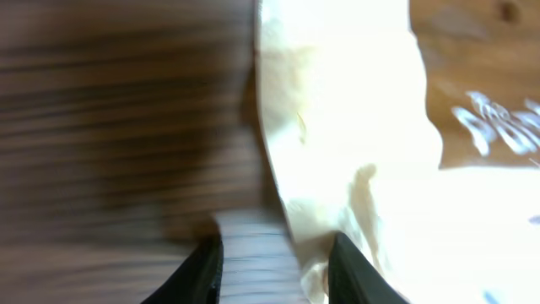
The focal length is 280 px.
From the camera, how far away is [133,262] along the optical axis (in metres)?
0.096

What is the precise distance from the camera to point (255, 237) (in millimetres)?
97

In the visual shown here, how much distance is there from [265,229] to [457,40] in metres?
0.082

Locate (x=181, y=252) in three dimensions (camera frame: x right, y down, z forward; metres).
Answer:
(-0.032, 0.036, 0.098)

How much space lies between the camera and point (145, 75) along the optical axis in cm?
7.7

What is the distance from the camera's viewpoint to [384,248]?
9.5cm

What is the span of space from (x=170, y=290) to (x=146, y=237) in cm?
3.8

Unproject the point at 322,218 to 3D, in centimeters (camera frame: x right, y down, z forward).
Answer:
(1.7, 2.1, 8.9)

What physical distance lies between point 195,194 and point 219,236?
18 millimetres

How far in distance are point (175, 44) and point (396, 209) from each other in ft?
0.280

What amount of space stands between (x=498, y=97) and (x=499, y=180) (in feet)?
0.096

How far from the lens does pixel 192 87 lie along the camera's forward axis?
8.0 cm

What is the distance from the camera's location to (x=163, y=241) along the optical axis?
95mm

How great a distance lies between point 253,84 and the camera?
3.08 inches

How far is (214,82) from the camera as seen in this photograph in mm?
80

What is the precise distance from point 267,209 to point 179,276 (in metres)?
0.036

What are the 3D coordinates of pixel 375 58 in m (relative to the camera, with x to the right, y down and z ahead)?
(0.029, -0.026, 0.076)

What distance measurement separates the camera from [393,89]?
0.079 metres
